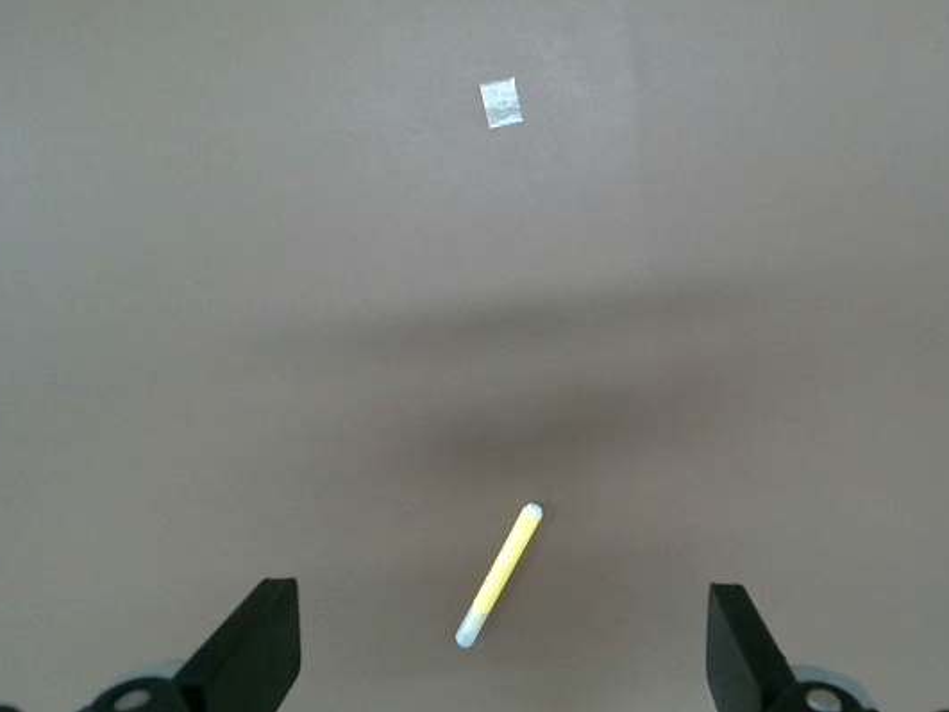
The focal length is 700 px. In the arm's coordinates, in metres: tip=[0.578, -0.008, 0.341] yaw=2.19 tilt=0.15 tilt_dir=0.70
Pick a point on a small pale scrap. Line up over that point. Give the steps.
Small pale scrap: at (501, 99)
Going straight down, the gripper lands at: (527, 306)
Error right in the image ≈ -0.014 m
Error up in the image ≈ 0.144 m
Image right, in the arm's axes = (cos(yaw), sin(yaw)) = (cos(2.19), sin(2.19)) = (-0.580, 0.814)
Image up, in the arm's axes = (-sin(yaw), cos(yaw)) = (-0.814, -0.580)
Move = error right · image right + error up · image up = -0.014 · (-0.580, 0.814) + 0.144 · (-0.814, -0.580) = (-0.109, -0.095) m
New position = tip + move = (0.578, -0.008) + (-0.109, -0.095) = (0.469, -0.103) m
Distance to move = √((-0.109)² + (-0.095)²) = 0.145 m
Lined up to begin with (within 0.02 m)? 0.145 ≥ 0.02, so no
